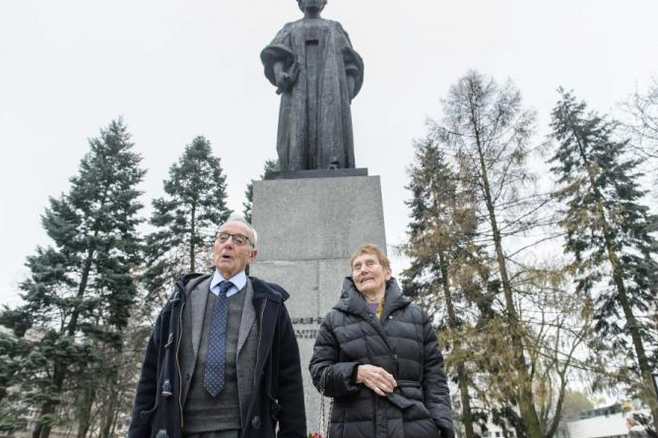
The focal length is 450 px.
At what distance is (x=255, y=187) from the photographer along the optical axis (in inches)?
211

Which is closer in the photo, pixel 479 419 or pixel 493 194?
pixel 493 194

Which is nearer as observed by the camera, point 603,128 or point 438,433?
point 438,433

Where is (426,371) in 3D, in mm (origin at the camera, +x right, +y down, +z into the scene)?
(559, 880, 2631)

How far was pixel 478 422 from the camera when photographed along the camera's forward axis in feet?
62.7

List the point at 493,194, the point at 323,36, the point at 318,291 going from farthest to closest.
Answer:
the point at 493,194, the point at 323,36, the point at 318,291

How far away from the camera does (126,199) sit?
22.1 metres

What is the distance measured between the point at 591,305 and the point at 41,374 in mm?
20785

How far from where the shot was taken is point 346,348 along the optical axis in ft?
8.51

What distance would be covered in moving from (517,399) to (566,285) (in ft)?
11.3

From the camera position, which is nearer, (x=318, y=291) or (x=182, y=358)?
(x=182, y=358)

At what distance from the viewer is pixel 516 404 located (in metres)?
14.3

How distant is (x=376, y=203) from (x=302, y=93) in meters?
2.22

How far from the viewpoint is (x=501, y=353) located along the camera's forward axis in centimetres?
1221

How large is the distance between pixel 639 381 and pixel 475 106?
10012 millimetres

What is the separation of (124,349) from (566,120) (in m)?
23.9

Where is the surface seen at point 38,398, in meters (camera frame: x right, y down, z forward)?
(-10.37, 6.40, 16.19)

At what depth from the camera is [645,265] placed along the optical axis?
17.6m

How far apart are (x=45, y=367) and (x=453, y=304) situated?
15.4 m

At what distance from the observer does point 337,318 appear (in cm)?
272

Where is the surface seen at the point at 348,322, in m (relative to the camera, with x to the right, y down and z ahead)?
(0.11, 0.61, 2.69)

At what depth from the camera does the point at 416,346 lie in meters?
2.58

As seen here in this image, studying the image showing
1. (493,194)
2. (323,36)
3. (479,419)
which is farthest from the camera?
(479,419)
